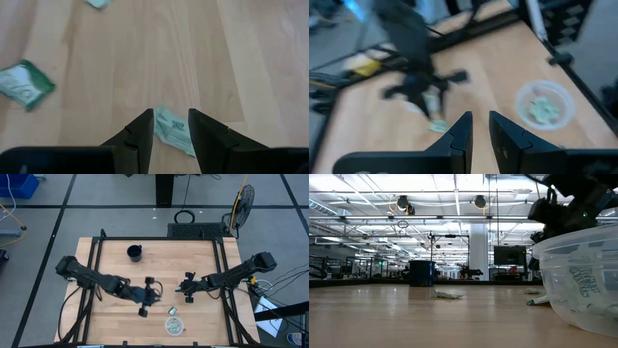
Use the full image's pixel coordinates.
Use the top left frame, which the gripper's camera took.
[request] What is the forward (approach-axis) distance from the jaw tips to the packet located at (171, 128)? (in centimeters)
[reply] Still 3.2 centimeters.
